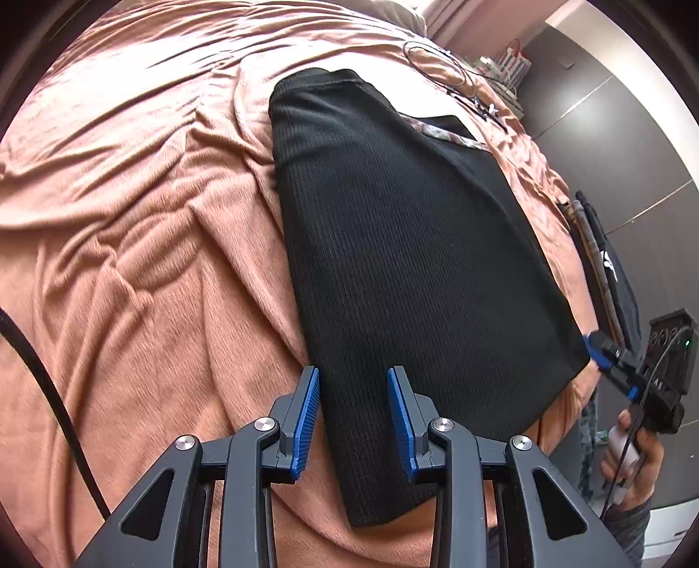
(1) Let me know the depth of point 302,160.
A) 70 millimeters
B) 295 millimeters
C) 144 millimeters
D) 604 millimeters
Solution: C
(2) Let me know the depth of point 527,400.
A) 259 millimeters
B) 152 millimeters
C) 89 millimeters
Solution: B
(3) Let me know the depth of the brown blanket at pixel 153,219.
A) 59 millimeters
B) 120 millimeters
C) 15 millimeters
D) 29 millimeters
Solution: B
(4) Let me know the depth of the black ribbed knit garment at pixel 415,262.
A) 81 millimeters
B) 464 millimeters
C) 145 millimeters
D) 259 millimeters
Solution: C
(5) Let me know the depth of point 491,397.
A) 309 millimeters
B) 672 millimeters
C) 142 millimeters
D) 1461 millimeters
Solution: C
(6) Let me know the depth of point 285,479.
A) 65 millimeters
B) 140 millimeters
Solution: A
